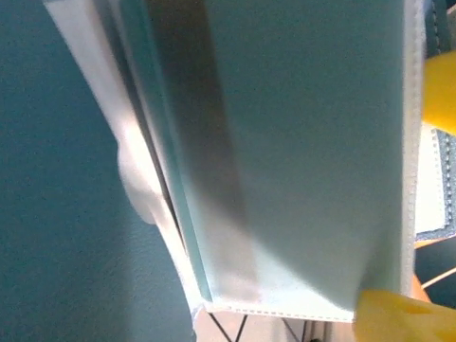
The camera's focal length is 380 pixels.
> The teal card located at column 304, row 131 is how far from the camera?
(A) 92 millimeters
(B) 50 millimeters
(A) 92 millimeters
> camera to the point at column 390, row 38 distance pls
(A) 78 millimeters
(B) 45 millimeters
(A) 78 millimeters
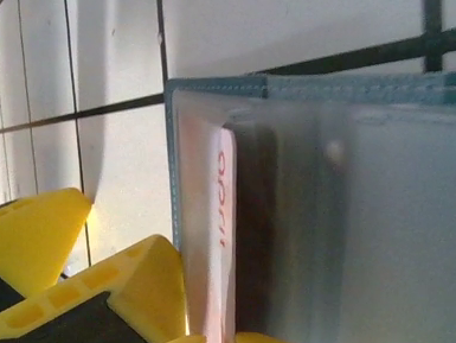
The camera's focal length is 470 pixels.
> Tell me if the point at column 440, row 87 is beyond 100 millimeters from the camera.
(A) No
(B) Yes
(A) No
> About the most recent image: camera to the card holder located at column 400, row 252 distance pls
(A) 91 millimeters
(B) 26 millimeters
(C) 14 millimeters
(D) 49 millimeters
(A) 91 millimeters
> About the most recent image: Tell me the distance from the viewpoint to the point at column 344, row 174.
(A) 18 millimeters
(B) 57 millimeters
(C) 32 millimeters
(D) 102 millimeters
(D) 102 millimeters
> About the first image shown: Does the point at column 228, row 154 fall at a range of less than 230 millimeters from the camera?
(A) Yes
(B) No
(A) Yes
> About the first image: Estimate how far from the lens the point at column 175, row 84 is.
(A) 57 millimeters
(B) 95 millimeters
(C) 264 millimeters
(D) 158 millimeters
(B) 95 millimeters
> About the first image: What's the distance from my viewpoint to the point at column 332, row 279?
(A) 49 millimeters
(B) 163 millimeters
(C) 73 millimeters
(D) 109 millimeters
(D) 109 millimeters
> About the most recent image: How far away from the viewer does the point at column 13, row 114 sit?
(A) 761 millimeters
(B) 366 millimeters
(B) 366 millimeters
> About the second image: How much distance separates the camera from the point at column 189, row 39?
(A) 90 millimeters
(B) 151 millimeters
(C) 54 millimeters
(B) 151 millimeters
